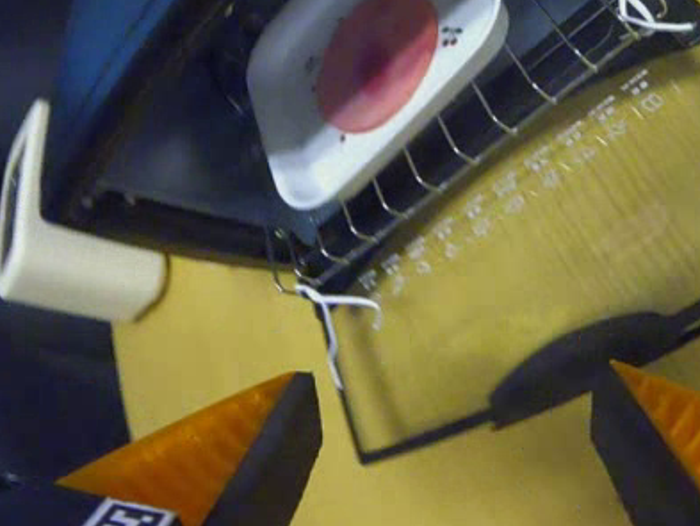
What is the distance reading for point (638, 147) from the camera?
0.804 ft

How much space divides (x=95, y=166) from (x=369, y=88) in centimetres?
13.3

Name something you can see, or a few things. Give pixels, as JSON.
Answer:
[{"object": "wire rack", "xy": [528, 66]}]

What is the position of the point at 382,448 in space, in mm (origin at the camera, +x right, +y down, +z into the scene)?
(15, 131, 341)

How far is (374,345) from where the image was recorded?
35.3 centimetres

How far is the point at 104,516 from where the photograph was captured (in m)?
0.08

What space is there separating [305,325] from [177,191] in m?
0.16

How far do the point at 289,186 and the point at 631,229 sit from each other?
0.533ft

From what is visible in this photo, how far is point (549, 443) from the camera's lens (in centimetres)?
26.3

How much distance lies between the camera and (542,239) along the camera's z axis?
0.28 m

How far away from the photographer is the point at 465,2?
22.3cm

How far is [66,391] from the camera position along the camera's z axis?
73.0 centimetres

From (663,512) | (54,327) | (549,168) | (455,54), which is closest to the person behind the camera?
(663,512)

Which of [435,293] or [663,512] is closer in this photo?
[663,512]

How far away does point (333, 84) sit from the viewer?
28.2 cm

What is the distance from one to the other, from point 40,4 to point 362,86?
0.55 m

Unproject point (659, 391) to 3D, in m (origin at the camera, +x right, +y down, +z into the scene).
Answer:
(0.072, 0.039, 0.124)

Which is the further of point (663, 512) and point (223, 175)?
point (223, 175)
